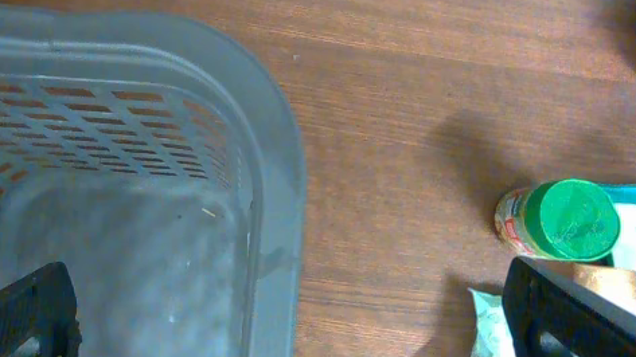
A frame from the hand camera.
How far forward must the end effector still travel before its fingertips draw even with the basket near (x=82, y=142)? Report lengths in centimeters. Roughly is fine.
20 centimetres
In 3D, how far are the fingertips from the green cap near (x=573, y=218)? Report lengths in centimeters. Roughly is fine.
35 centimetres
For the basket near (x=82, y=142), what's the left/right correction for the gripper? Report lengths in centimeters. Roughly is fine.
Left by 15 centimetres
